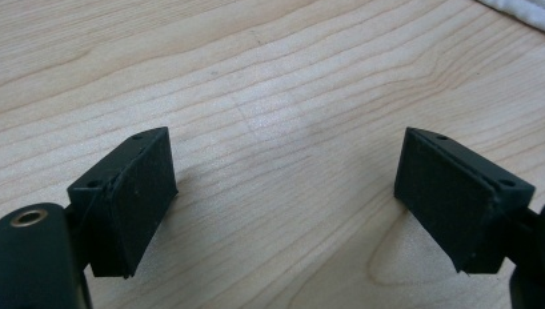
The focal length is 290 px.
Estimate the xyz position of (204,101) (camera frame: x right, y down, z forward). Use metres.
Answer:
(-0.027, -0.021, 0.112)

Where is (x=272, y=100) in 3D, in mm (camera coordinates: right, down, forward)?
(0, -21, 114)

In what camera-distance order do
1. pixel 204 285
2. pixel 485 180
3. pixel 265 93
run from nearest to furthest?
pixel 485 180 → pixel 204 285 → pixel 265 93

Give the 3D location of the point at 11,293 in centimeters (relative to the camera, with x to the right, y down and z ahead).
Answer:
(-3.8, 2.0, 4.2)

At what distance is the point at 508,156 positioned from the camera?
10.8cm

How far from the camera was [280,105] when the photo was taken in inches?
4.44

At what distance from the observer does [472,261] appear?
0.218ft

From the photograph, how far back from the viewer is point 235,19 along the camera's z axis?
5.16 inches

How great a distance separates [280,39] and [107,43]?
75mm

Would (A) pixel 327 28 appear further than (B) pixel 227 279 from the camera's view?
Yes

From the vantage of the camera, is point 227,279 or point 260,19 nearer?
point 227,279

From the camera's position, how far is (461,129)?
11.2 centimetres

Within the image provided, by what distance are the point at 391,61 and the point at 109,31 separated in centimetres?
12.3

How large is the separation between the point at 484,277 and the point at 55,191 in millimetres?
142

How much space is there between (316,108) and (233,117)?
0.03 meters

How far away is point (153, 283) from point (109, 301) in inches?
0.52

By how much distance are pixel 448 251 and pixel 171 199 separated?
0.08 m

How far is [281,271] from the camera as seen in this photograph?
89mm

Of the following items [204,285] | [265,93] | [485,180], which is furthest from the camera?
[265,93]

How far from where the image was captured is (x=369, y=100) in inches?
4.54

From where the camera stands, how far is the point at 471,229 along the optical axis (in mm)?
66

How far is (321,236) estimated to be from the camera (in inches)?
3.68

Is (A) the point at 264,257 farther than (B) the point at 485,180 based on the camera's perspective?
Yes
